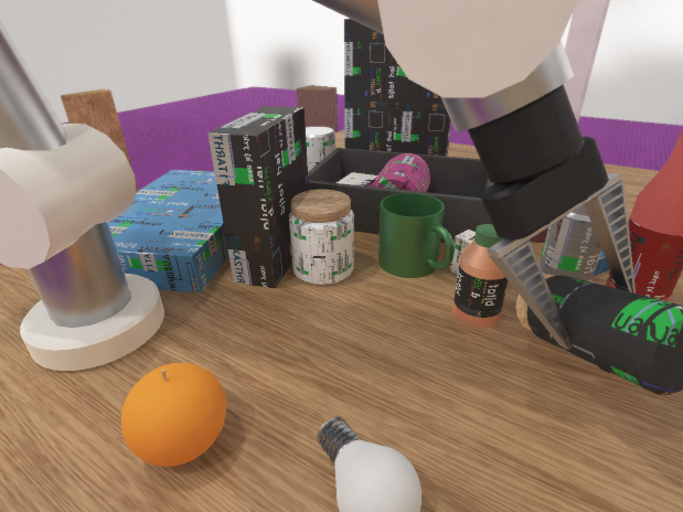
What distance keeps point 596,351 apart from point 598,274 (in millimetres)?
306

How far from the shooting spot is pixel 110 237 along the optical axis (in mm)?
419

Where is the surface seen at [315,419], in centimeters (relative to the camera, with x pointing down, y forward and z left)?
(14.2, 35.9, 2.3)

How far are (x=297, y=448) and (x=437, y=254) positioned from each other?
12.35 inches

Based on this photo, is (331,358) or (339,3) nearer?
(339,3)

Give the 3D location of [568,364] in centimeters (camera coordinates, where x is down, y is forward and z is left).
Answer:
(10.8, 41.0, -22.5)

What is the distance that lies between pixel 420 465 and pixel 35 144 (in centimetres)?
40.6

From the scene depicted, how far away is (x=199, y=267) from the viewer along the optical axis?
51.7 centimetres

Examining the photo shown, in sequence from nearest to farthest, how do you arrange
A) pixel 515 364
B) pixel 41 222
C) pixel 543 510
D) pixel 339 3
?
pixel 339 3, pixel 543 510, pixel 41 222, pixel 515 364

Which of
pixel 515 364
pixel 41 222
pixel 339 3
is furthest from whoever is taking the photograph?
pixel 515 364

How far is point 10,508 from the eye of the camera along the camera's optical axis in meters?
0.30

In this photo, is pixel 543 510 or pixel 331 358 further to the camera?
pixel 331 358

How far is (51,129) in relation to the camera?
356 millimetres

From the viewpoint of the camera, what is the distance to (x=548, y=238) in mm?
431

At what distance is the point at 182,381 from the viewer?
309mm

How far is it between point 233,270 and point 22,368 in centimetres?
23.4

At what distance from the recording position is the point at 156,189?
694mm

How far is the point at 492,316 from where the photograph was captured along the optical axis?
1.484 feet

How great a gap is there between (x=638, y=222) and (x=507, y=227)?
232 mm

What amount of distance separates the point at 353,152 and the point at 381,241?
1.021ft

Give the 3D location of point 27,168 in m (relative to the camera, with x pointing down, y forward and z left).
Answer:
(-0.069, 0.327, 0.248)

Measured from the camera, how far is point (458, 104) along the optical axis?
26.5 centimetres

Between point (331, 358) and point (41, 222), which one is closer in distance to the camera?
point (41, 222)
